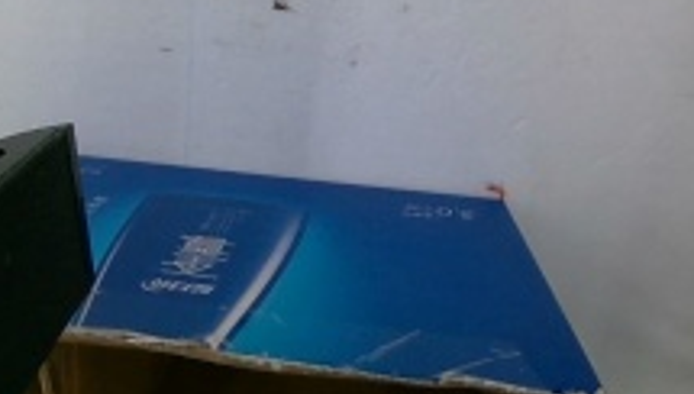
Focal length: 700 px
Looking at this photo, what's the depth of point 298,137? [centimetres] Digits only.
33.6
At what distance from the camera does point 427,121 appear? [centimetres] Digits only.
33.3
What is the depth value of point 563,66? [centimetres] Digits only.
32.3
